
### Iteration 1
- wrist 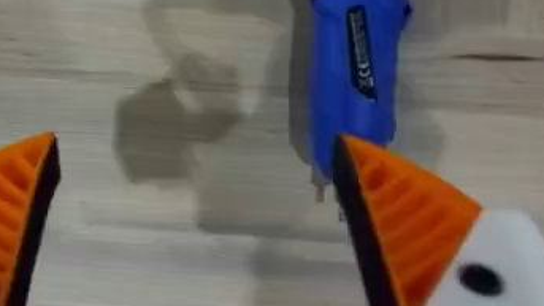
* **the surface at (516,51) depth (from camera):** 37 cm
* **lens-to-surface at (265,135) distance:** 36 cm
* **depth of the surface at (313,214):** 38 cm

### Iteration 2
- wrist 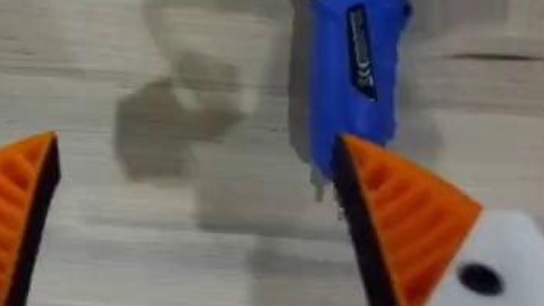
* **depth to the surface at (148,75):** 35 cm
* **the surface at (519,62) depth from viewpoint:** 37 cm
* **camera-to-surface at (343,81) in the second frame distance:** 32 cm
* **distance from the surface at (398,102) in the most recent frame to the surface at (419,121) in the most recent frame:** 2 cm
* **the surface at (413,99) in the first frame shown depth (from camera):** 37 cm
